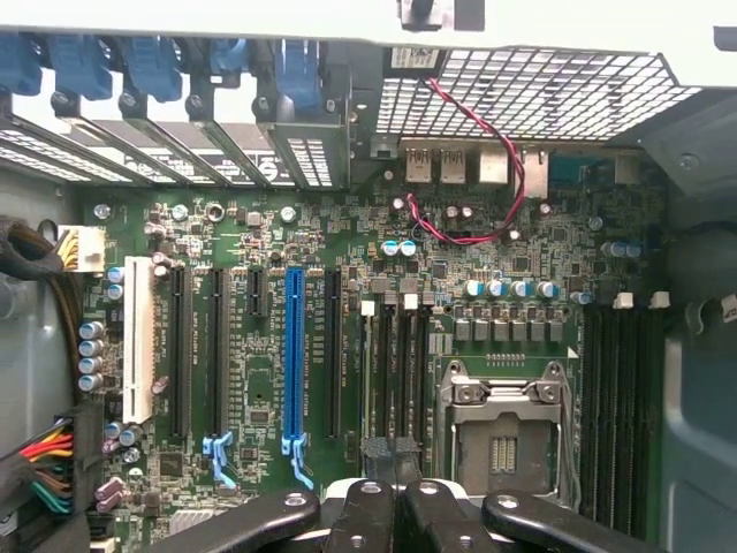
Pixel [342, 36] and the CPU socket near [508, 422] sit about 220 millimetres from each other.
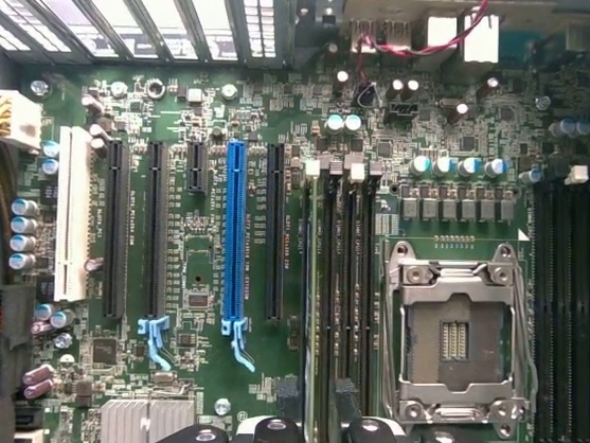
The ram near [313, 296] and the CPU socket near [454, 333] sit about 80 millimetres from each other.
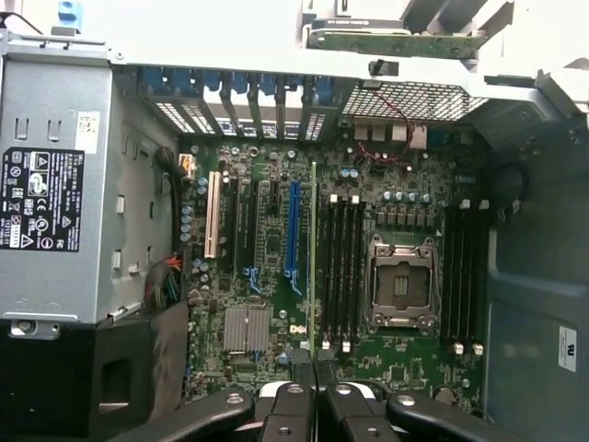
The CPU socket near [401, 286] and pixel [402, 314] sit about 28 millimetres from each other.
